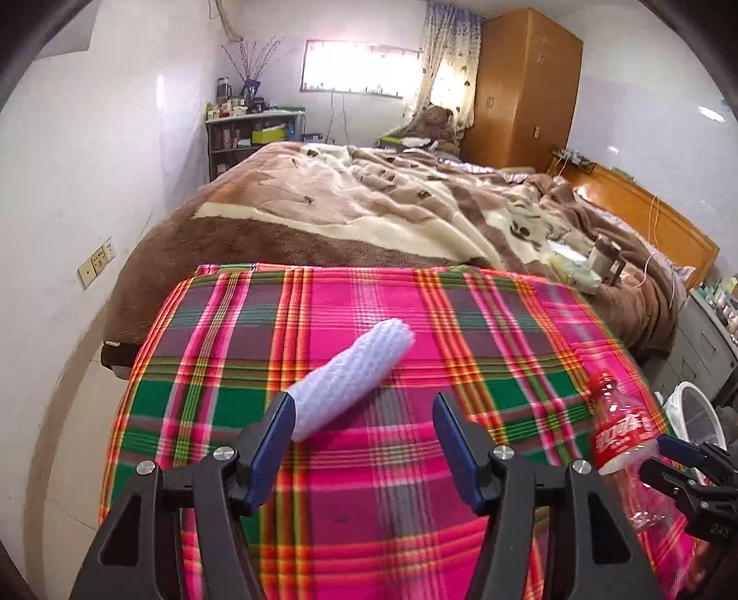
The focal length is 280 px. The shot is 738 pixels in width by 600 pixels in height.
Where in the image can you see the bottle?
(618, 429)

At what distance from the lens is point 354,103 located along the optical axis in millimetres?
1869

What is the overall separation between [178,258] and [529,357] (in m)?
0.476

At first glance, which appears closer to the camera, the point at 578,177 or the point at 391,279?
the point at 391,279

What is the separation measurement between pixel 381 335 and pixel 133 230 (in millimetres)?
1408

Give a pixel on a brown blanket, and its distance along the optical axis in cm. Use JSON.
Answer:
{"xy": [369, 217], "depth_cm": 55.6}

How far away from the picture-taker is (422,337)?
247 mm

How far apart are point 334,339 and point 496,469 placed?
176 mm

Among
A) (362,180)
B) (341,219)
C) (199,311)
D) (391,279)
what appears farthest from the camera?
(362,180)

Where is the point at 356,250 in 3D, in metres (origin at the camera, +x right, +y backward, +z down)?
(-0.016, -0.447, -0.118)

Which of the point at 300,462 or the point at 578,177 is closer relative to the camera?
the point at 300,462

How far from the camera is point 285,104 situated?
1.777 metres

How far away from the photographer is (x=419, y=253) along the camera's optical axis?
48.9 centimetres

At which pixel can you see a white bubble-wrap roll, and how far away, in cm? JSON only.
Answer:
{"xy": [351, 379], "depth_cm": 17.1}

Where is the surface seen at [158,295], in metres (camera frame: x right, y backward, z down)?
(-0.307, -0.337, -0.042)

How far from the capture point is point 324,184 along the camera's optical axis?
662 millimetres

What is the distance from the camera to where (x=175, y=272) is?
0.345m

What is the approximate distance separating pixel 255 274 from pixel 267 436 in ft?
0.759

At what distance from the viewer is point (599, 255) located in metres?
0.581

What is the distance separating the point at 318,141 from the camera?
200.4cm
